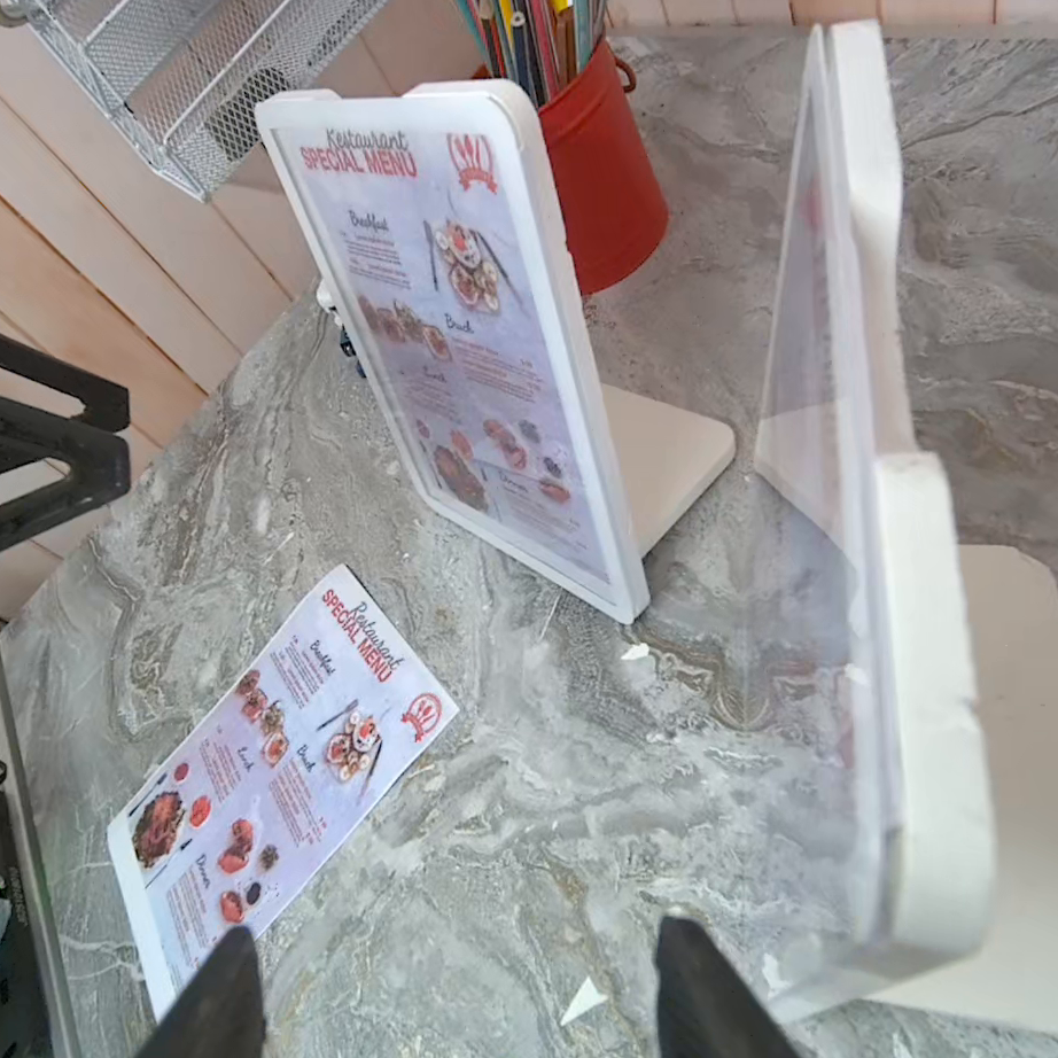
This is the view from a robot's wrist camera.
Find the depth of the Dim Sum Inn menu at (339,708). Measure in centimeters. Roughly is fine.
43 centimeters

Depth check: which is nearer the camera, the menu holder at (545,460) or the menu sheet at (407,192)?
the menu sheet

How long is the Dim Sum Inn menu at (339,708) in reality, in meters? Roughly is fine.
0.21 meters

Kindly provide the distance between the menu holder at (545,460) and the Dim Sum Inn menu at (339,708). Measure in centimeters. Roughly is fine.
19 centimeters

